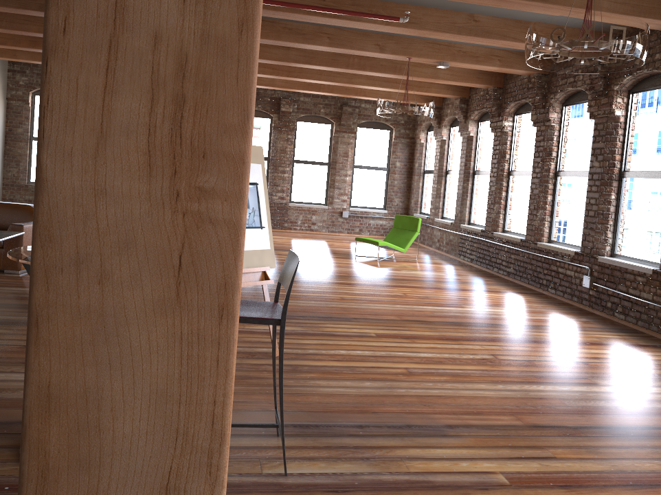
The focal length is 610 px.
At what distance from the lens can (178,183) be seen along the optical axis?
34.1 inches

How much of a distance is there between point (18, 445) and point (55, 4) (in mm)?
2661

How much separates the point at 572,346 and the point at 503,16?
3.79 metres

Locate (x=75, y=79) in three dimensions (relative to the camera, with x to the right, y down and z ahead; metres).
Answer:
(-0.35, -0.23, 0.82)

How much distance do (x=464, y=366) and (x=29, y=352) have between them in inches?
166

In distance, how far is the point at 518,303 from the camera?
300 inches

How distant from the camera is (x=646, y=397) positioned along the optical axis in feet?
14.3

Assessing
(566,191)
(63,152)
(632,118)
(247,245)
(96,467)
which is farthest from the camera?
(566,191)

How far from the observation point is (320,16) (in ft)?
21.6

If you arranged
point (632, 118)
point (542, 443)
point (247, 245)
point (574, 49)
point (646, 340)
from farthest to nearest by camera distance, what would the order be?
point (632, 118), point (646, 340), point (247, 245), point (574, 49), point (542, 443)

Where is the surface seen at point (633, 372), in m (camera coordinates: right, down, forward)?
(2.45, 1.01, 4.97)

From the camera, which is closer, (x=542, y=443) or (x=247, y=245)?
(x=542, y=443)

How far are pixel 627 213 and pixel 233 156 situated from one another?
7.26 m

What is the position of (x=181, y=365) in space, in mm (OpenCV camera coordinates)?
(-218, 172, 899)

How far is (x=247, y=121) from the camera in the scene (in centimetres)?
87

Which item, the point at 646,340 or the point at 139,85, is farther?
the point at 646,340

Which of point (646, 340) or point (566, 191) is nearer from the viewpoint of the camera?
point (646, 340)

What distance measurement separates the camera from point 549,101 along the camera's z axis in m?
8.59

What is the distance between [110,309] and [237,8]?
0.46 metres

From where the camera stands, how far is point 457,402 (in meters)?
3.94

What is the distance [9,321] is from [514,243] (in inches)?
281

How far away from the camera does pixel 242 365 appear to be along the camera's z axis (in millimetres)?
4327

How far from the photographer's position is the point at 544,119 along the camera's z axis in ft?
28.7
